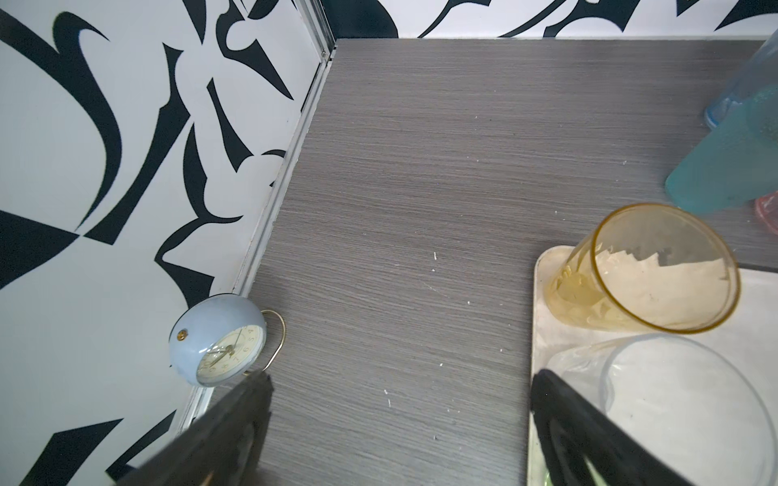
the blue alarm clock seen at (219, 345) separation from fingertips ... 25.2 cm.
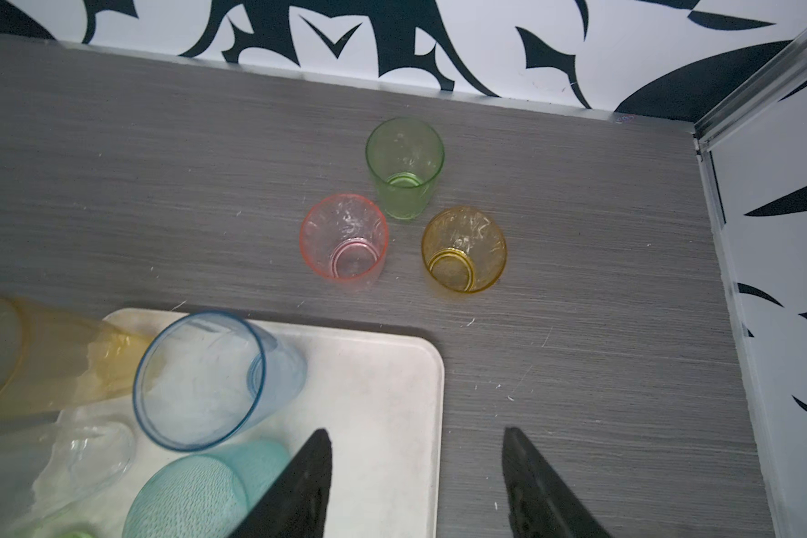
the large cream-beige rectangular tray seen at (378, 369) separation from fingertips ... 26.0 cm.
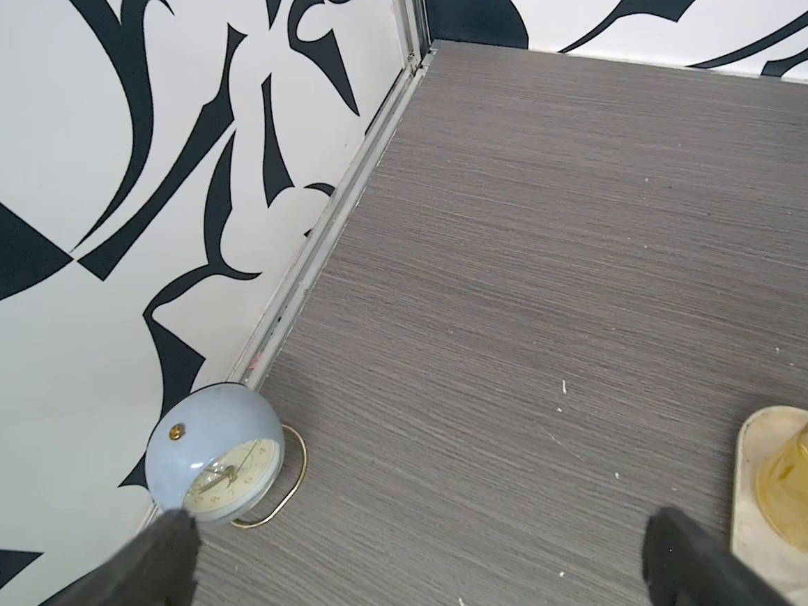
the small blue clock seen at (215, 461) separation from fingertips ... 24.0 cm.
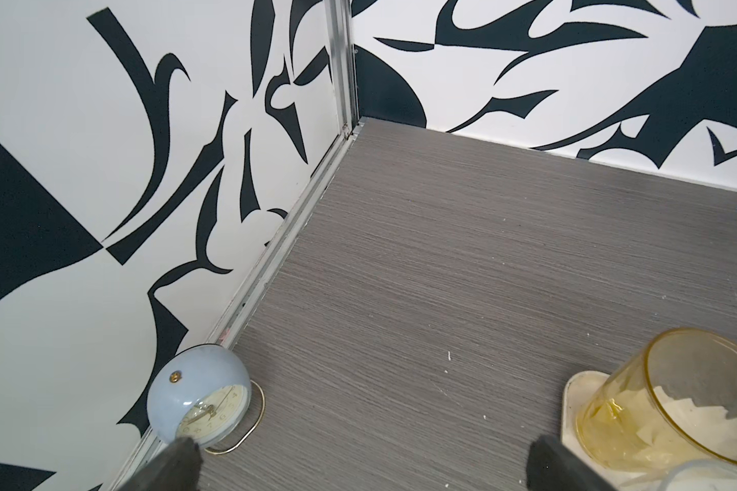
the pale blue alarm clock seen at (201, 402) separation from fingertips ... 24.8 cm.
